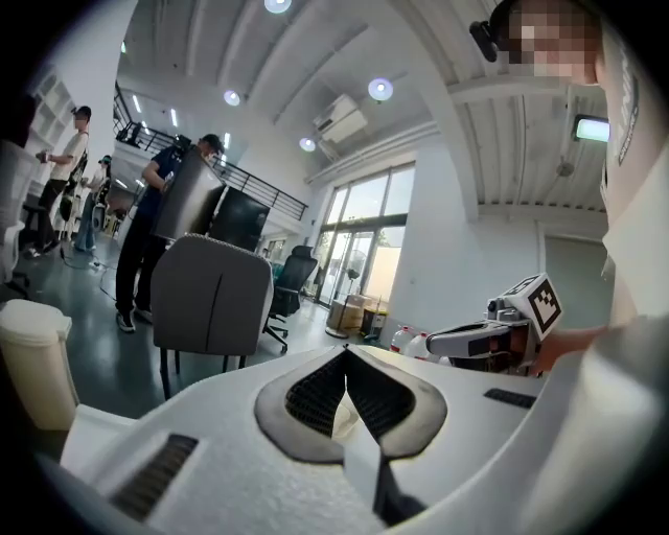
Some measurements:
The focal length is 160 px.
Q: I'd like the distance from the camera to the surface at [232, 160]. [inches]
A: 180.6 in.
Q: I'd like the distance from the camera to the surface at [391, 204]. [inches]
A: 150.3 in.
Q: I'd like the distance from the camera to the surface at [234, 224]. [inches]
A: 38.0 in.
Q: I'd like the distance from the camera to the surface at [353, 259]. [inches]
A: 163.6 in.
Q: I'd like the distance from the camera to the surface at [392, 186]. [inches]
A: 155.6 in.
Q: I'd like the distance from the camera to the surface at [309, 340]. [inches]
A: 76.2 in.
